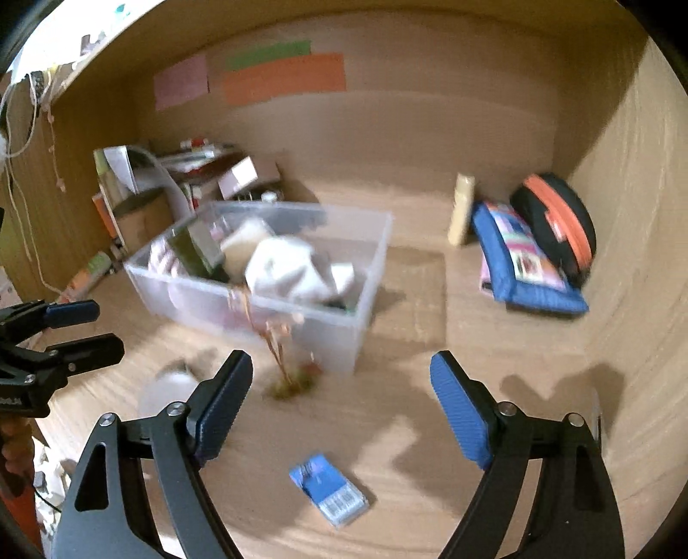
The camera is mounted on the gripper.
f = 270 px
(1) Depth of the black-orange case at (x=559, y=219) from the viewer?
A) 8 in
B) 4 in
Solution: A)
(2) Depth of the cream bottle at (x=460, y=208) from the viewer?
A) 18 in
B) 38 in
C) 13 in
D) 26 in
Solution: C)
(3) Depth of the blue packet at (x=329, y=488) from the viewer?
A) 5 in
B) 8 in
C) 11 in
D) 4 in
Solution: A)
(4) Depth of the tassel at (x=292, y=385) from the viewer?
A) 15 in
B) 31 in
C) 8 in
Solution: C)
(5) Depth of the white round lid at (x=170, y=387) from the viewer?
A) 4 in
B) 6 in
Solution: B)
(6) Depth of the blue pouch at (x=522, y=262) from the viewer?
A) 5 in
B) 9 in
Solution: B)
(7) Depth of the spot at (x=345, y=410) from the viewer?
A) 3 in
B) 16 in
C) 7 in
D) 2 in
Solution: C)
